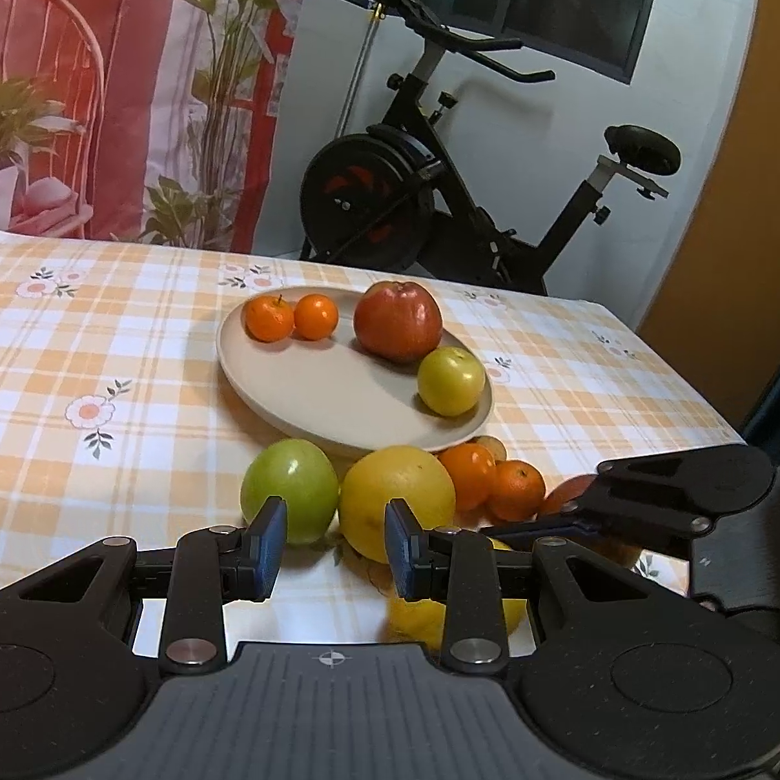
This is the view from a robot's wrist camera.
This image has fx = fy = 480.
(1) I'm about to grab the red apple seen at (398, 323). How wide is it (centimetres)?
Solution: 6.7 cm wide.
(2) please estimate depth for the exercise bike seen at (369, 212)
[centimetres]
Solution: Depth: 138.2 cm.
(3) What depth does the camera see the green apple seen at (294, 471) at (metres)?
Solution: Somewhere near 0.211 m.
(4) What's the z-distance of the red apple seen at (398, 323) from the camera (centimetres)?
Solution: The red apple seen at (398, 323) sits about 34.5 cm away.
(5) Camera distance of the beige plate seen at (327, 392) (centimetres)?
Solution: It's 32.6 cm away.
